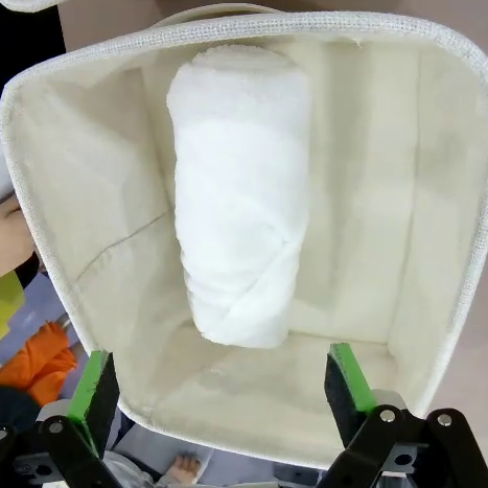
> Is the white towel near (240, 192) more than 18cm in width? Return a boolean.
false
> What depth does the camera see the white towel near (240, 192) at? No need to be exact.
Roughly 21cm from the viewpoint.
